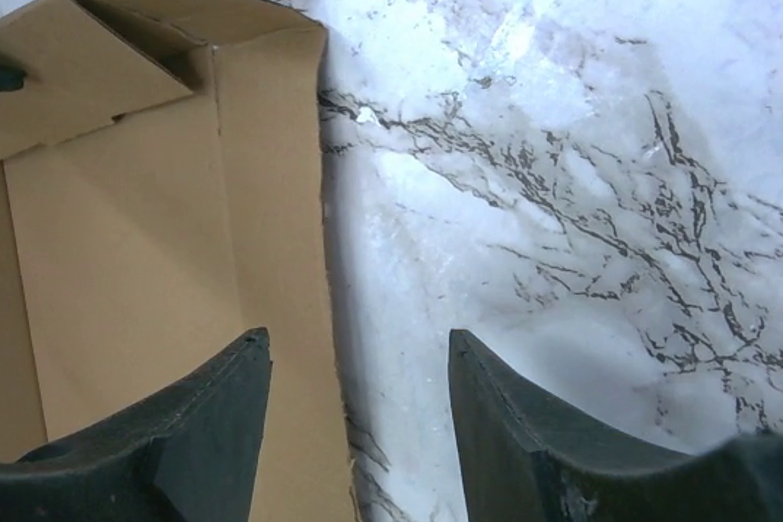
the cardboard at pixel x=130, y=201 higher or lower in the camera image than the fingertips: higher
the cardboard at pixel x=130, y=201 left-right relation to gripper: left
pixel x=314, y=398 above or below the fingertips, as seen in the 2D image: below
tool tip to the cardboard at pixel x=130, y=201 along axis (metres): 0.118
